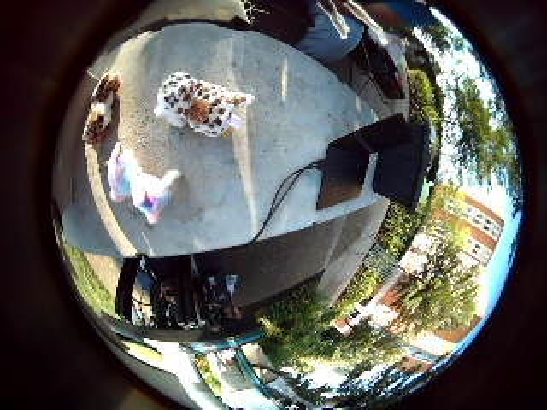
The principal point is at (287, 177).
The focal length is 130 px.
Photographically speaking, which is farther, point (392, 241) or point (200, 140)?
point (392, 241)

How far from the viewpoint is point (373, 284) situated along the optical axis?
3293 mm

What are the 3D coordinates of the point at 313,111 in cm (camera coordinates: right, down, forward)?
(8.2, -22.8, 33.9)

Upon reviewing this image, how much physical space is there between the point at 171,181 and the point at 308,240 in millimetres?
1442

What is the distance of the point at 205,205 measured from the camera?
0.866ft

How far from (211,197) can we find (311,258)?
1.715 metres

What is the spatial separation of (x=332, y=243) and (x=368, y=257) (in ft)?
10.737

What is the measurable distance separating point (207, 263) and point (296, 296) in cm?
182.8

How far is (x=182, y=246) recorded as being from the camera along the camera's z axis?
0.835ft

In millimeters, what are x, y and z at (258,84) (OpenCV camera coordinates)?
(-61, -239, 238)

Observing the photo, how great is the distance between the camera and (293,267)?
1.439 m

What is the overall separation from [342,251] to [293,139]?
8.219 feet

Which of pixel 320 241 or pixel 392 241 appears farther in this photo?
pixel 392 241

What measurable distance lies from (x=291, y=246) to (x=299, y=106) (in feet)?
4.212

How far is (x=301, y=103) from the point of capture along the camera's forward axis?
310mm

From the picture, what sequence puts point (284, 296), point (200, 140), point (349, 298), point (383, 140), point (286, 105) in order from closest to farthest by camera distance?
point (200, 140) < point (286, 105) < point (383, 140) < point (284, 296) < point (349, 298)

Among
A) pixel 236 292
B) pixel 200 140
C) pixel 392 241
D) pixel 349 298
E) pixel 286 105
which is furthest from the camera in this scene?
pixel 349 298

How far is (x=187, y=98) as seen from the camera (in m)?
0.130

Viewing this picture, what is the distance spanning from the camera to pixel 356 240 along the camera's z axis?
2392 millimetres

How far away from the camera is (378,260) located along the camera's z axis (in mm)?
3461

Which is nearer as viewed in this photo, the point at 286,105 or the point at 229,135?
the point at 229,135

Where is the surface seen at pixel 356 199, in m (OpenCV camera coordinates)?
(0.398, 0.055, 0.670)

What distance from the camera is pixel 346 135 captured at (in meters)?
0.331
